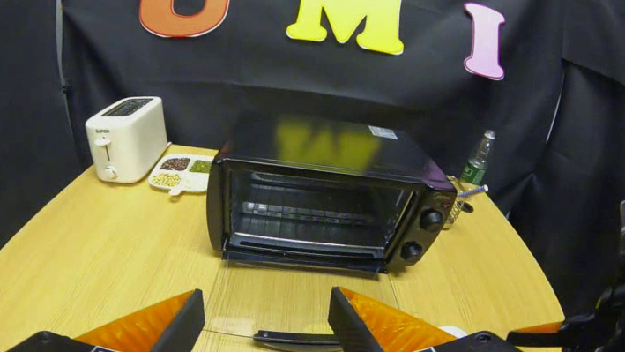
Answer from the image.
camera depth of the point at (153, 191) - 19 in
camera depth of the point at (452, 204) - 14 in
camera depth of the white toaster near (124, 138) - 17 in
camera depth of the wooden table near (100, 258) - 13 in
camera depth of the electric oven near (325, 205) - 19 in
